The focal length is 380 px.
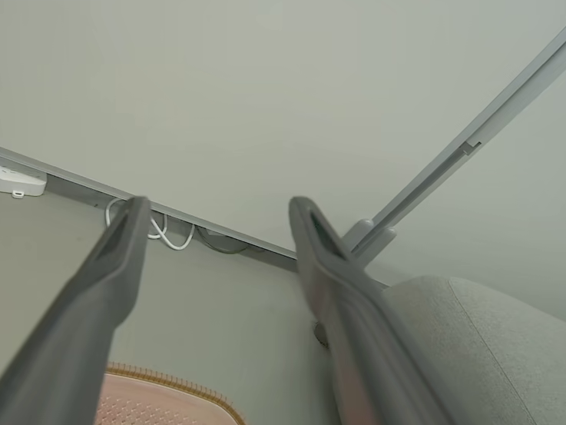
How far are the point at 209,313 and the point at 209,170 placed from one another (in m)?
0.280

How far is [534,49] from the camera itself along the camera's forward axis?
2.235 feet

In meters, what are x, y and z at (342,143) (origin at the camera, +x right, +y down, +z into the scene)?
(0.113, -0.133, 0.735)

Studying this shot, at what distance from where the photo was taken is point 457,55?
658 mm

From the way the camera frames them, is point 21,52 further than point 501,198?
No

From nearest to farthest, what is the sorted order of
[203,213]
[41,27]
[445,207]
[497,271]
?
[41,27], [203,213], [445,207], [497,271]

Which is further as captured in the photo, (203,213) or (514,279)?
(514,279)

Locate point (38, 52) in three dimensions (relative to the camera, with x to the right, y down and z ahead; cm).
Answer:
(-37.1, -24.2, 50.7)

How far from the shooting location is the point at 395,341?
0.223 feet

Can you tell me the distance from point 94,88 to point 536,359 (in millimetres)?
761

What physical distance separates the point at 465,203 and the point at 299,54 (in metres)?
0.557

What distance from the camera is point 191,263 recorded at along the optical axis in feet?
2.630

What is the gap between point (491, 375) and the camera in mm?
528

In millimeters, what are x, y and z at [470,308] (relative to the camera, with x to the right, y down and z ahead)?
(277, 142, 610)

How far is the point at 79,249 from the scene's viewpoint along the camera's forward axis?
65.1cm

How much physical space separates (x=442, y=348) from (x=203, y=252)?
0.500 metres

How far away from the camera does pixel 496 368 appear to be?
0.535 m

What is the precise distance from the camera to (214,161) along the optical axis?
703 millimetres

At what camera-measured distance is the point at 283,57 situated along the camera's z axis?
23.46 inches

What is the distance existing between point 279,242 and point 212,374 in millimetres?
333

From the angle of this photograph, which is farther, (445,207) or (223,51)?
(445,207)

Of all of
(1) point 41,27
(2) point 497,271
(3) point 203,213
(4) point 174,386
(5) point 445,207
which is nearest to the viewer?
(4) point 174,386

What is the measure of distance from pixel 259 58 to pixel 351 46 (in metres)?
0.151
